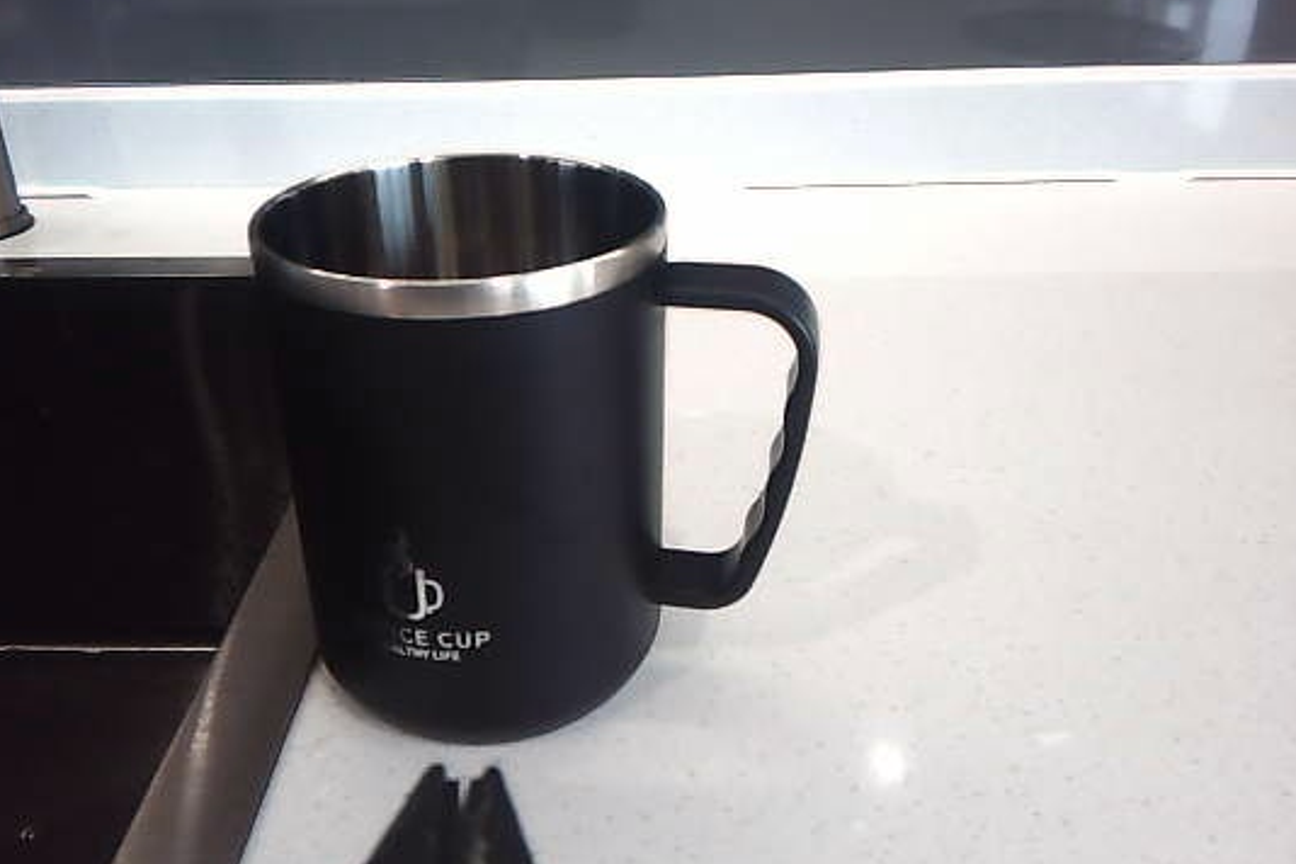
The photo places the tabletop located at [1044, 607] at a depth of 27.8 cm.
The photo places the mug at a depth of 20.1 cm.
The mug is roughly 10.7 cm across.
